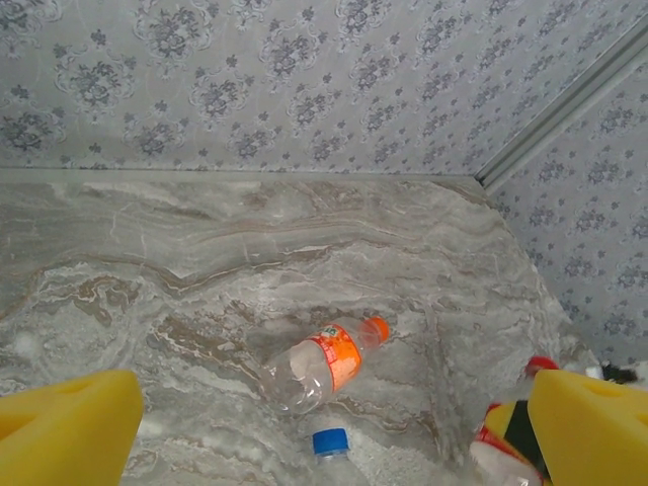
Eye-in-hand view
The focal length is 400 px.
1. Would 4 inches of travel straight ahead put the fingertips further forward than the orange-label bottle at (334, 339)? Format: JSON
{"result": false}
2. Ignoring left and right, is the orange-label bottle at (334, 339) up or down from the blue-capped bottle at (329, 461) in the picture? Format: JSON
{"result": "up"}
